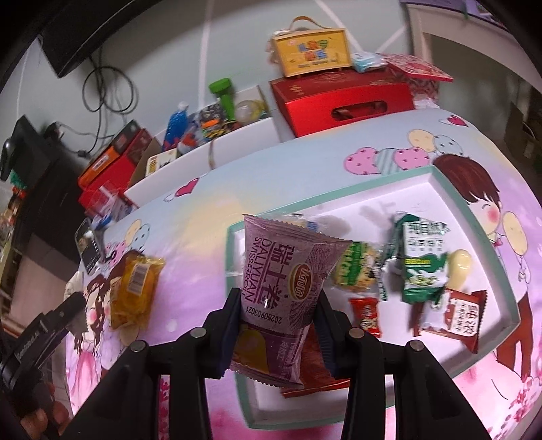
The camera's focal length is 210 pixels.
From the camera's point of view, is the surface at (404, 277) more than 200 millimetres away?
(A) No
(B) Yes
(A) No
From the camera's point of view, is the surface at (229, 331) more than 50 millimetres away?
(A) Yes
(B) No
(A) Yes
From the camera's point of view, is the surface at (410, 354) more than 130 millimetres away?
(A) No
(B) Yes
(A) No
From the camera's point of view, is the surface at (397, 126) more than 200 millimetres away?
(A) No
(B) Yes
(B) Yes
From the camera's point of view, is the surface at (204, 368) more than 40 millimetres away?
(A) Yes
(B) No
(A) Yes
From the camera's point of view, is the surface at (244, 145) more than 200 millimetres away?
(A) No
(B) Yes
(B) Yes
